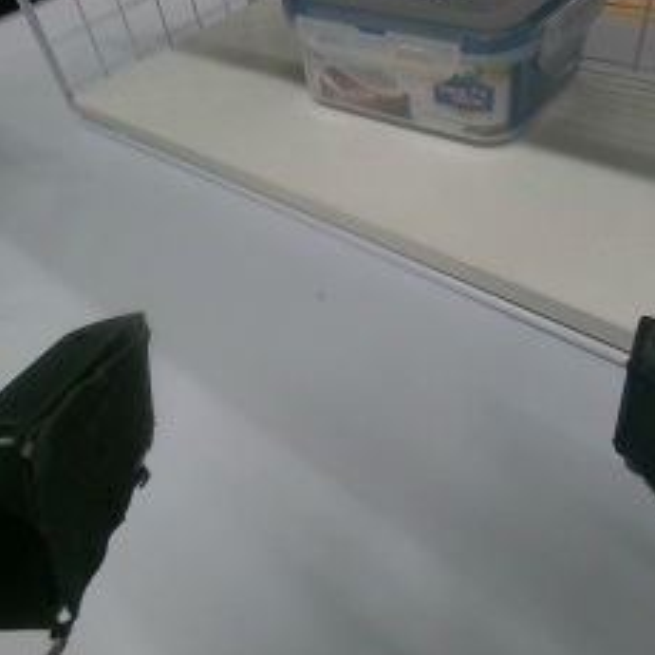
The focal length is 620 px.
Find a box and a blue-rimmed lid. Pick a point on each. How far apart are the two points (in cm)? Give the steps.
Box: at (439, 58), depth ≈ 23.9 cm
Blue-rimmed lid: at (485, 18), depth ≈ 23.1 cm
Offset in the image plane ≈ 1.9 cm
Depth offset = 23.9 - 23.1 = 0.8 cm
Straight-line distance = √(offset in the image plane² + depth offset²) = √(1.9² + 0.8²) = 2.1 cm
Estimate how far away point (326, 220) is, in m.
0.258
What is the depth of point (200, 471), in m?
0.190
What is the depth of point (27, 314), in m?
0.254
